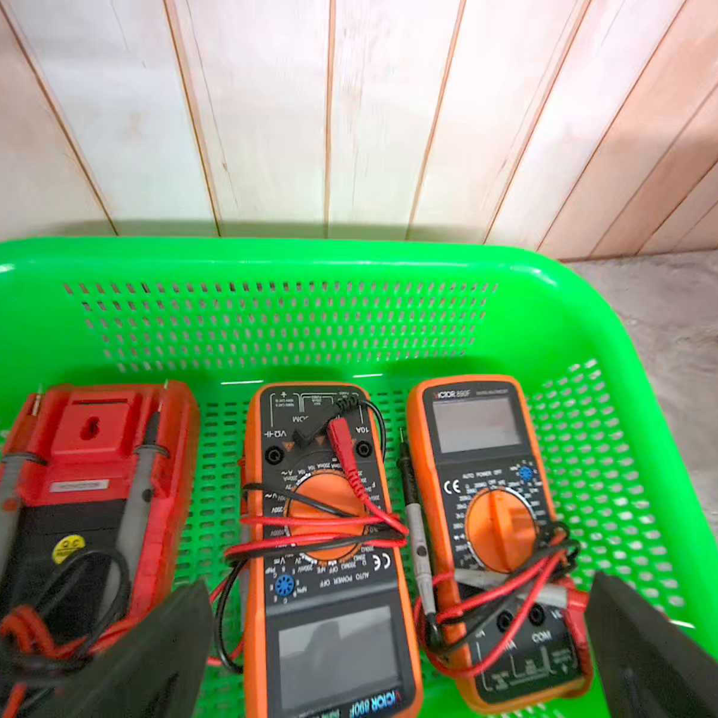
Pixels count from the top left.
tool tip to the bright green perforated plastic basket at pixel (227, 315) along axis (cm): 16
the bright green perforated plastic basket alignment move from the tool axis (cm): 10 left / 1 up
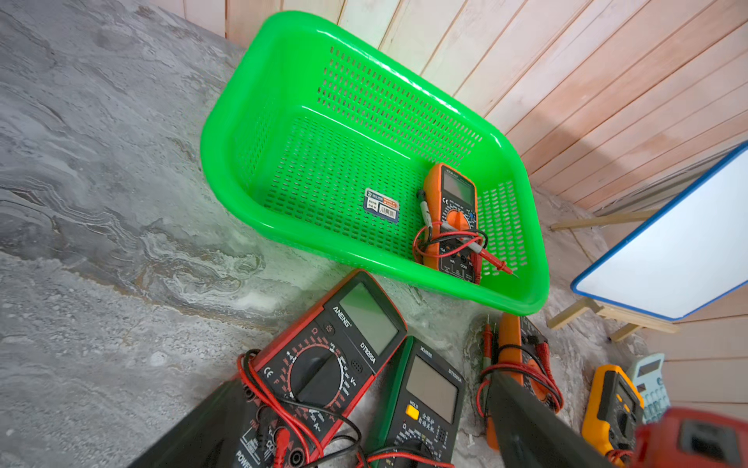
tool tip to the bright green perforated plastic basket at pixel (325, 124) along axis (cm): 34
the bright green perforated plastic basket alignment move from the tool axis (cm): 6 left / 6 up
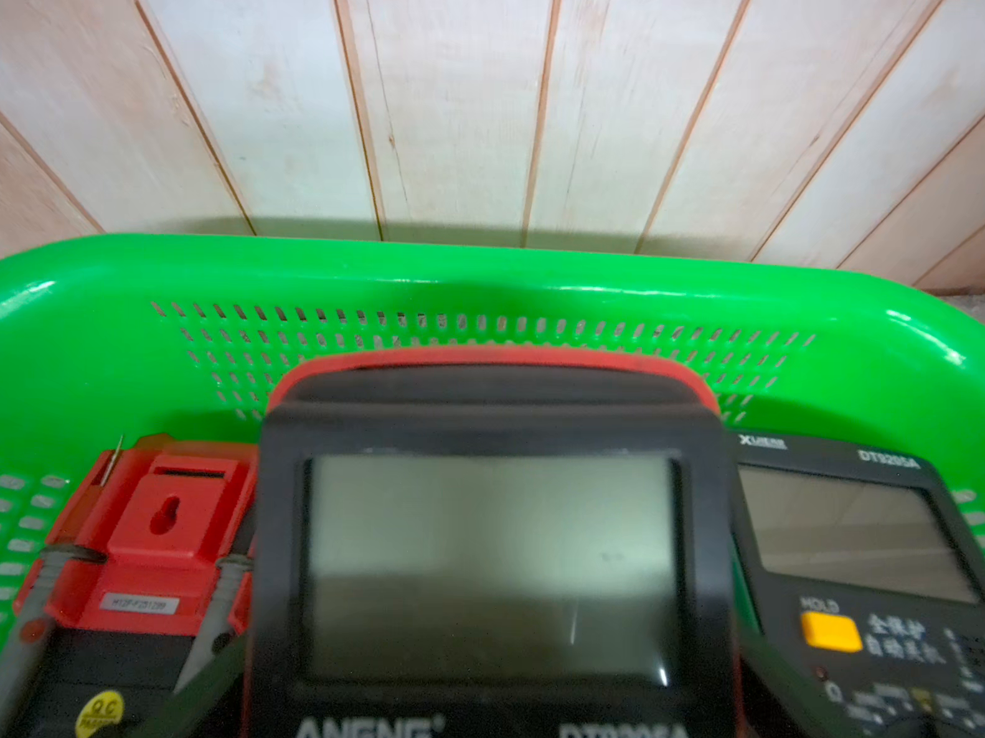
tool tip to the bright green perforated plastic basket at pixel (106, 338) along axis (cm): 8
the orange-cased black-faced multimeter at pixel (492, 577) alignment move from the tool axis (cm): 0 left / 4 up
